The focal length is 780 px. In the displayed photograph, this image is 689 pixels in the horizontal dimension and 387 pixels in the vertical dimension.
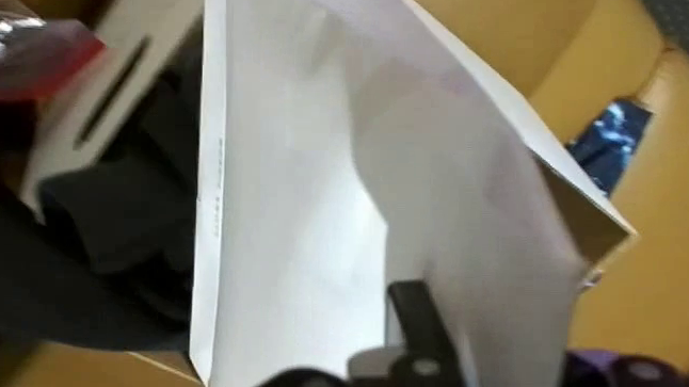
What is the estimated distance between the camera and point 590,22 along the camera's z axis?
2.919 feet

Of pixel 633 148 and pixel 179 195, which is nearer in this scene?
pixel 179 195

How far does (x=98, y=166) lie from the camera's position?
0.47m

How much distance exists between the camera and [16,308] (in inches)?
19.54

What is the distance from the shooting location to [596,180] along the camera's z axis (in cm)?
101.7

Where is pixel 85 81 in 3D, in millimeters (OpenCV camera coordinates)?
(-208, -89, 627)

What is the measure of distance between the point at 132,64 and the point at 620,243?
1.324ft

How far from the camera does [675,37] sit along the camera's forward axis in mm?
1602

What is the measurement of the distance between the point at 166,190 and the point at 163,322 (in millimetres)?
110

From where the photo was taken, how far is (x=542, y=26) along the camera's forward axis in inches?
34.02

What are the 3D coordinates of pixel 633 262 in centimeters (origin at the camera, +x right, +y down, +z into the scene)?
(41.2, 10.1, 114.4)

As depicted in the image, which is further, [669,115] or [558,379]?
[669,115]

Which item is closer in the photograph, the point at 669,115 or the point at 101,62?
the point at 101,62

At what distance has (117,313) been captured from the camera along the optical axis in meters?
0.52

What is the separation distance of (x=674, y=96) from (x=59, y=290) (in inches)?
32.01

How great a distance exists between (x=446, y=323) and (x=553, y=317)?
0.04 m

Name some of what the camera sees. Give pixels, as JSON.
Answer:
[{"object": "white book", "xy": [295, 175]}]

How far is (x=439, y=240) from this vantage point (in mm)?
153
